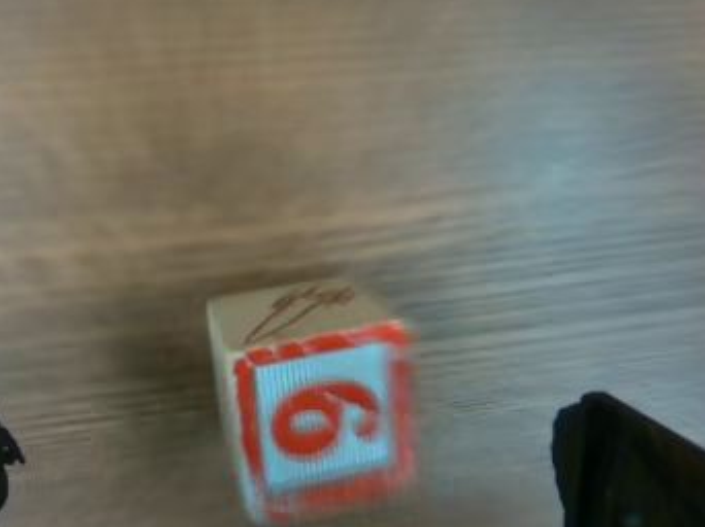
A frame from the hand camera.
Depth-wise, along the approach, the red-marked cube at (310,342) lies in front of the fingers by 0.017 meters.
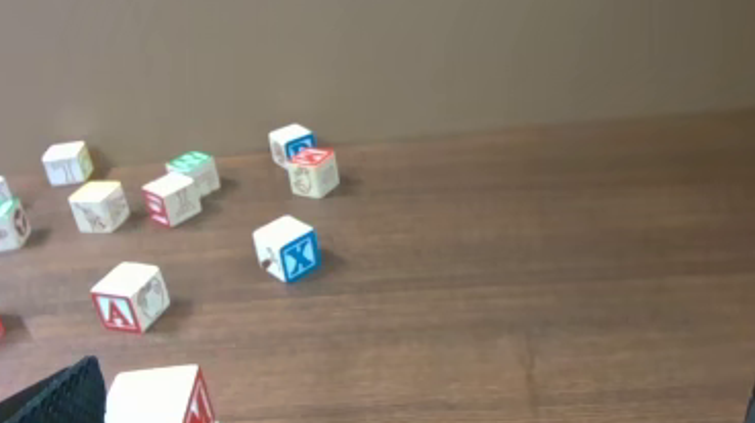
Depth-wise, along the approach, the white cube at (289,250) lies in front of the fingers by 0.301 meters.
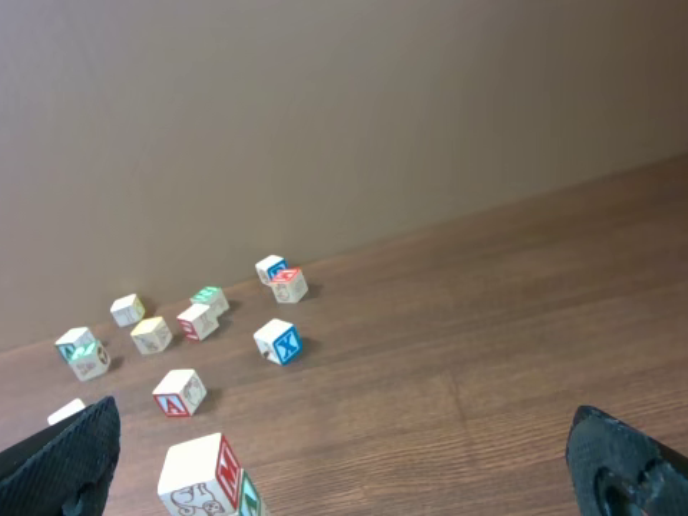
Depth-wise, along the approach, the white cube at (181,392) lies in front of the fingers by 0.252 meters.
